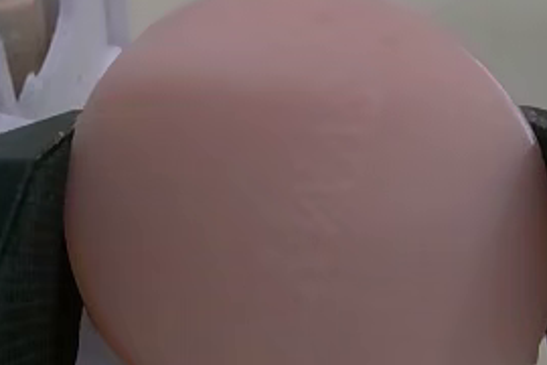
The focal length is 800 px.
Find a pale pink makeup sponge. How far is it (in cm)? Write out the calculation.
Pixel: (313, 226)
Edge pixels: (120, 354), (504, 93)
Size in the image = sqrt((504 - 120)**2 + (354 - 93)**2) = 464 px
True size ~ 5.2 cm
Depth = focal length * true size / size in the image = 800 * 5.2 / 464 = 9.0 cm
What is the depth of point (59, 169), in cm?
8.8
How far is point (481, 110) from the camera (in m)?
0.091
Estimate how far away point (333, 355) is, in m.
0.079
